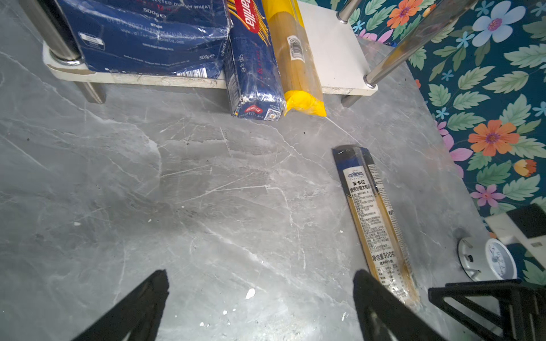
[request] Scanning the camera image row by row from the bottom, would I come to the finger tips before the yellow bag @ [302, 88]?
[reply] Yes.
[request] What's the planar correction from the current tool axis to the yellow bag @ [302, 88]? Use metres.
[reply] 0.056 metres to the right / 0.068 metres up.
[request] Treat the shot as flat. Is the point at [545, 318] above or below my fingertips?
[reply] Below.
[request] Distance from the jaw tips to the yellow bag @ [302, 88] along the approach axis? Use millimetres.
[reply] About 207 millimetres.
